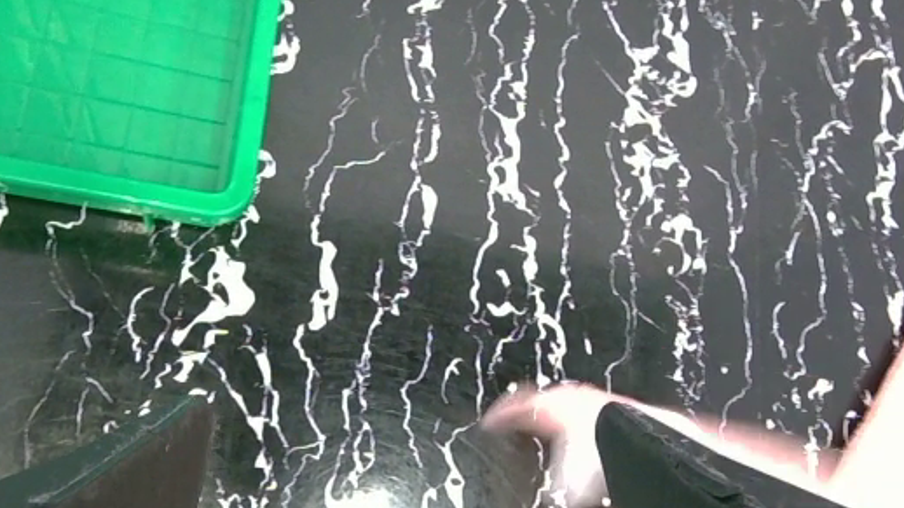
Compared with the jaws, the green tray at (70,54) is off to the left.
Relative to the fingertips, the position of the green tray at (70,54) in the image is higher.
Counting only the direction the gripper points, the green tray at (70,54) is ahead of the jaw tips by 27.2 centimetres.
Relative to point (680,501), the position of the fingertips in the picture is higher.
